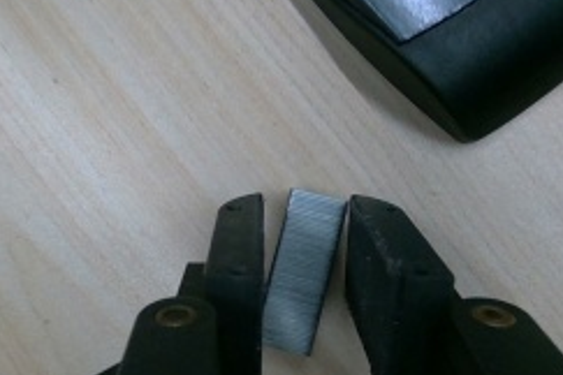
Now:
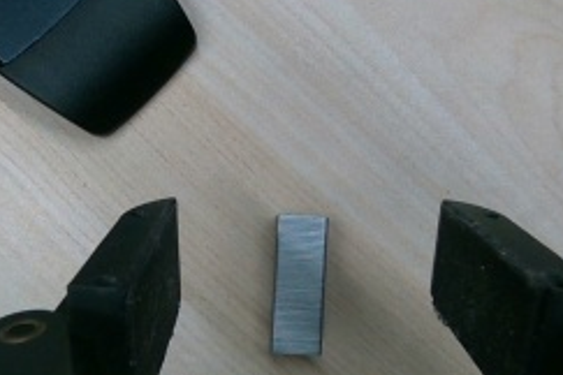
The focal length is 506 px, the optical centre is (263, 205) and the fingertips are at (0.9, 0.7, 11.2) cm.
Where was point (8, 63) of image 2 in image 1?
[408, 40]
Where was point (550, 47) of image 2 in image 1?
out of view
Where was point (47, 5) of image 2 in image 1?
out of view
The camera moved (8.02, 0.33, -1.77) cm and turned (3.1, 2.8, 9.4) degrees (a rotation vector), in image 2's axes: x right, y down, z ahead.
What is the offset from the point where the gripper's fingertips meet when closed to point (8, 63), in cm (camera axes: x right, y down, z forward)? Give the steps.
Match in image 1: (408, 40)
Lens distortion: small
Without the rotation = (408, 40) rotated by (-3.1, -2.8, -9.4) degrees = (354, 53)
Parallax in x = 354 − 8 = 346 px
Pixels from centre = 354 − 263 = 91 px
Depth = (focal length × move right − pixels from centre × move ahead) / parallax = (506 × 8.02 − 91 × (-1.77)) / 346 = (4058.12 − (-161.07)) / 346 = 4219.19 / 346 = 12.2 cm
Right of the camera = (x − centre x) × depth / focal length = (8 − 263) × 12.2 / 506 = -6.1 cm
Down from the camera = (y − centre y) × depth / focal length = (63 − 205) × 12.2 / 506 = -3.4 cm
Offset = (right, down, depth) − fingertips = (-6.1, -3.4, 12.2) − (0.9, 0.7, 11.2) = (-7.0, -4.1, 1.0) cm
If I closed now, would that point be between the fingertips? no
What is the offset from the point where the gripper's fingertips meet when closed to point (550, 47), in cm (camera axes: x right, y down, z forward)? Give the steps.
Match in image 1: out of view, so can't triangulate
Depth ≈ 13.5 cm
Right of the camera = (x − centre x) × depth / focal length = (550 − 263) × 13.5 / 506 = 7.7 cm
Down from the camera = (y − centre y) × depth / focal length = (47 − 205) × 13.5 / 506 = -4.2 cm
Offset = (right, down, depth) − fingertips = (7.7, -4.2, 13.5) − (0.9, 0.7, 11.2) = (6.8, -4.9, 2.3) cm
If I closed now, would that point be between the fingertips? no
